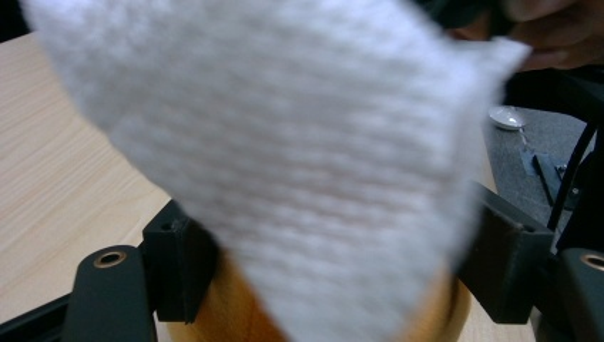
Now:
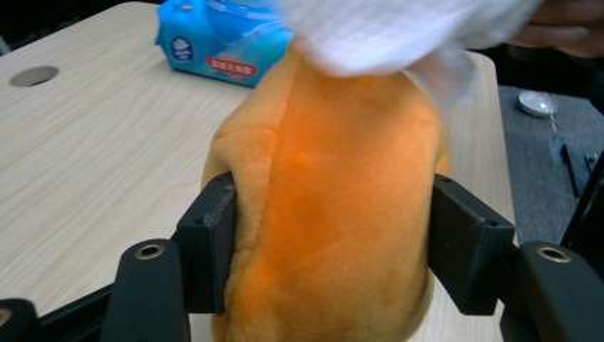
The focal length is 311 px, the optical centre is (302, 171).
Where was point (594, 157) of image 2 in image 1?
[563, 166]
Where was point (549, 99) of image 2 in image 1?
[516, 113]
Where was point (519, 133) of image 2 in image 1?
[492, 146]
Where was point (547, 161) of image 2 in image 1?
[521, 173]
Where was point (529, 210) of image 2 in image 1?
hidden
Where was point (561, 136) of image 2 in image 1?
[531, 147]
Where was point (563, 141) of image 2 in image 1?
[533, 153]
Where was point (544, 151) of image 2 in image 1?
[517, 163]
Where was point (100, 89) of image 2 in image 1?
[38, 101]
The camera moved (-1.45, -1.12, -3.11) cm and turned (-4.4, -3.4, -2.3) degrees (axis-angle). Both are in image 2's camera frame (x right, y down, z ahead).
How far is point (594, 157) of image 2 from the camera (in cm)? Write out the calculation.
Same point in image 1: (563, 166)
Lens distortion: small
With the camera's turn undone = (563, 166) rotated by (4.4, 3.4, 2.3) degrees = (597, 153)
Parallax in y = 153 - 157 = -4 px, too small to triangulate
Depth ≈ 117.8 cm
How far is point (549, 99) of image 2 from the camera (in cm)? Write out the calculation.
Same point in image 1: (516, 113)
Lens distortion: small
With the camera's turn undone = (516, 113) rotated by (4.4, 3.4, 2.3) degrees = (551, 94)
Parallax in y = 94 - 99 = -5 px, too small to triangulate
Depth ≈ 141.4 cm
